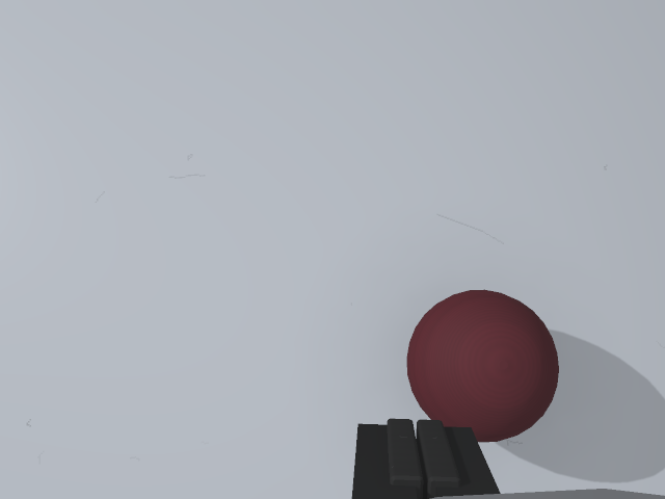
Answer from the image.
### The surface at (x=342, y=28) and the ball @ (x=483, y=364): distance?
133 millimeters.

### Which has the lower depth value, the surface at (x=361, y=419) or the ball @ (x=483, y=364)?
The ball @ (x=483, y=364).

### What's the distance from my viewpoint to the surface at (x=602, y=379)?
172 millimeters.

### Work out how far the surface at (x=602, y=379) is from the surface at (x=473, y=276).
55 millimeters.

